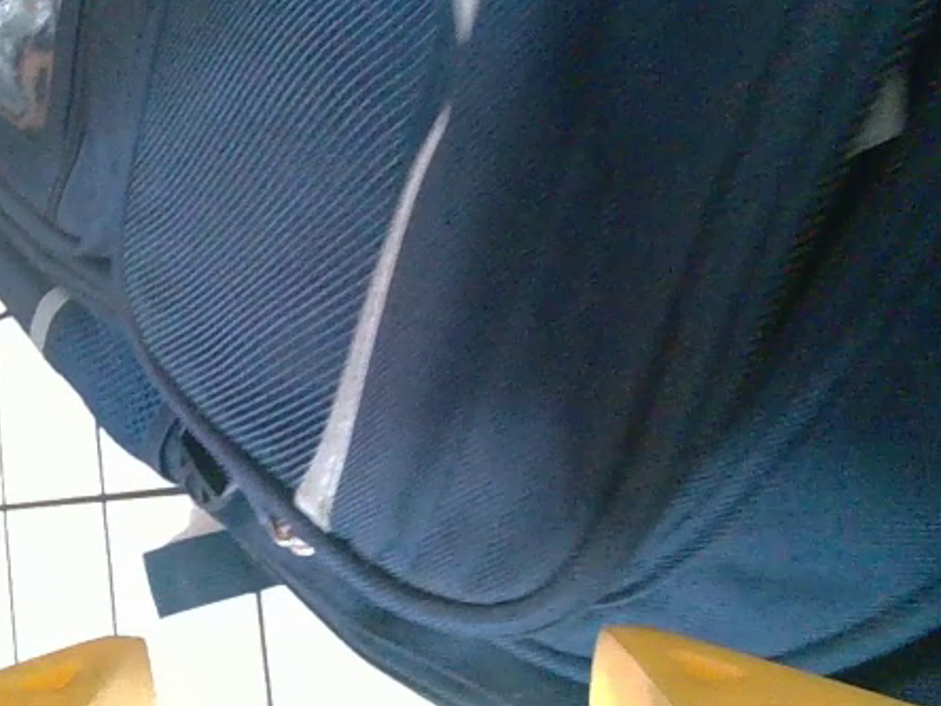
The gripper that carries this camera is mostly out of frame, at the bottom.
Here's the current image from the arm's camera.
**Question:** In the approach direction, what's the distance between the fingertips and the loose dark strap? (in inches)
**Answer:** ~7.1 inches

**Question:** how much left or right till im lined up with the loose dark strap
(in inches)
**Answer:** 2.3 inches to the left

